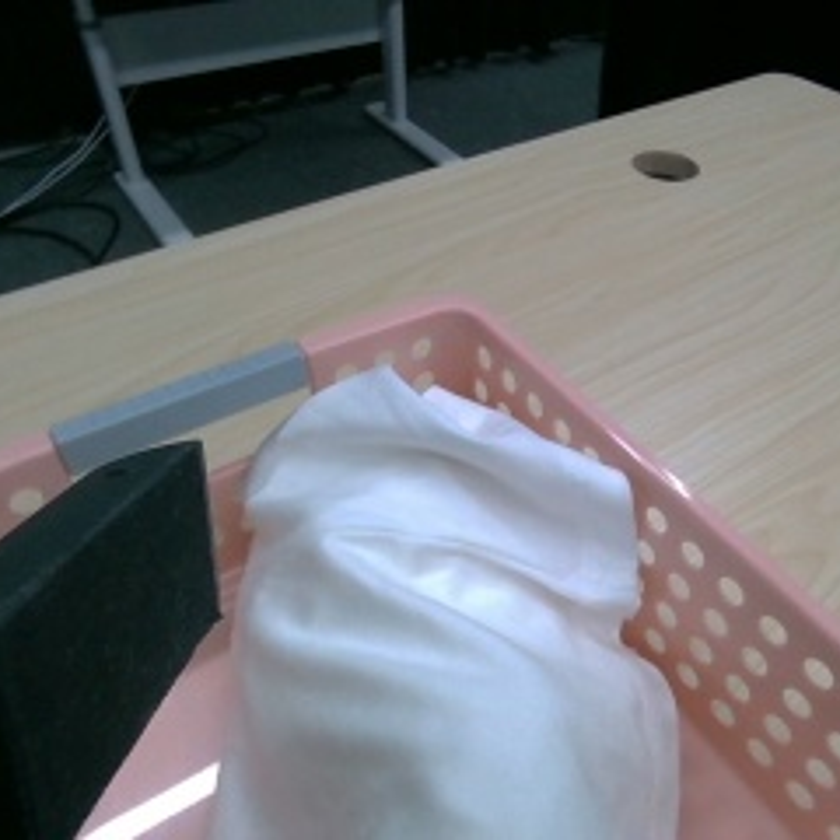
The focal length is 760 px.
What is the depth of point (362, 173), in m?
2.032
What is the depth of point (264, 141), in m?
2.161
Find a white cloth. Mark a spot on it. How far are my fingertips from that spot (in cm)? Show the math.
Where the fingertips would meet: at (565, 470), depth ≈ 11.4 cm
White cloth: at (456, 715), depth ≈ 17.6 cm
Ahead = object depth − fingertip depth = 17.6 − 11.4 = 6.2 cm
Right of the fingertips ≈ -2.0 cm
Down from the fingertips ≈ 6.1 cm
Straight-line distance = √(ahead² + right² + down²) = √(6.2² + (-2.0)² + 6.1²) = 8.9 cm
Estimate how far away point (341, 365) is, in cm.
26.5
